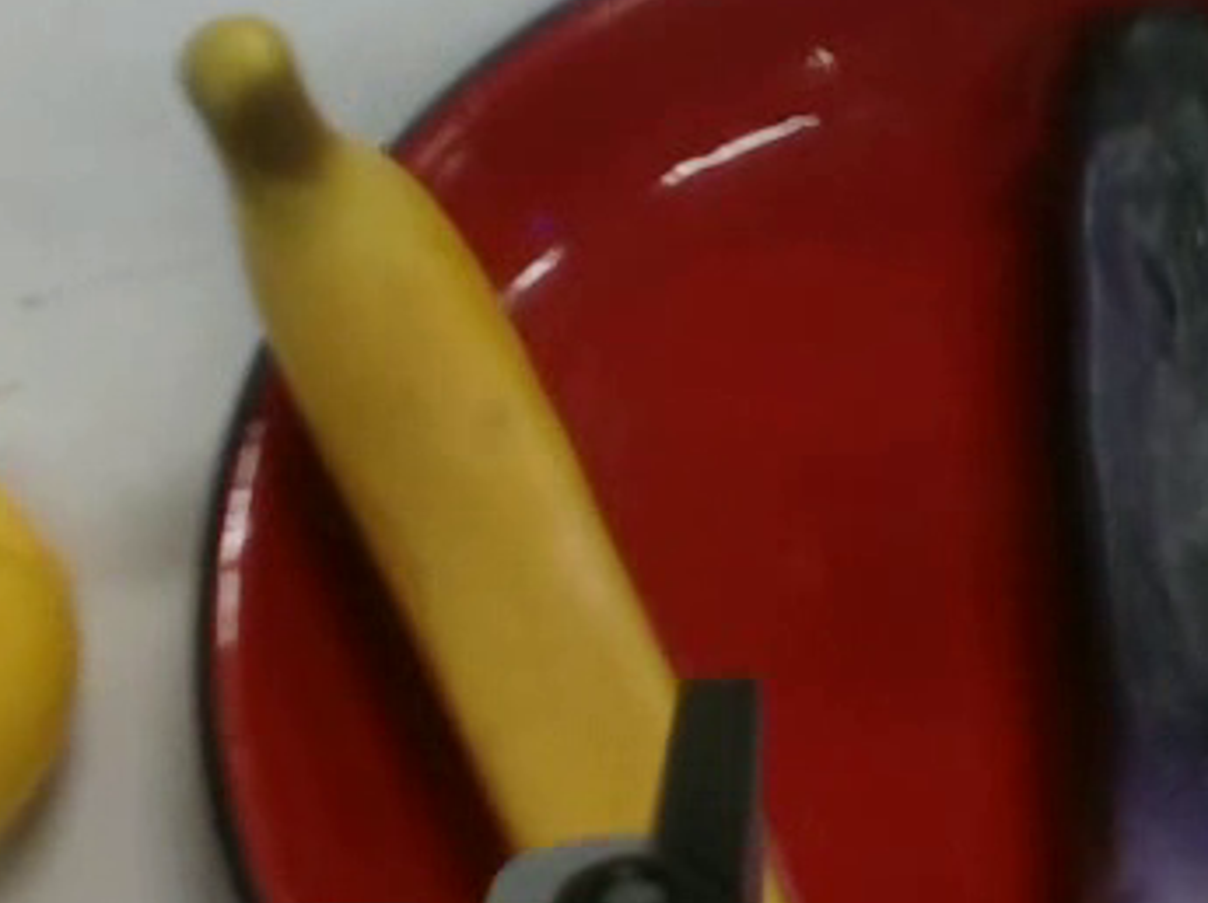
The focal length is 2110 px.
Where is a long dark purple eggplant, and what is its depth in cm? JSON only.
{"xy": [1188, 281], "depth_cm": 35.4}
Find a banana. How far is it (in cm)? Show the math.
Position in the image: (449, 456)
Opposite edges: (330, 474), (535, 375)
Size in pixels = √((535 - 330)² + (474 - 375)²) = 228 px
Real size ≈ 3.5 cm
Depth = focal length × real size / size in pixels = 2110 × 3.5 / 228 = 32.4 cm
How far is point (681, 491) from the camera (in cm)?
37.0
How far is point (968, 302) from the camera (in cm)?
38.4
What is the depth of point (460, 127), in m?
0.367
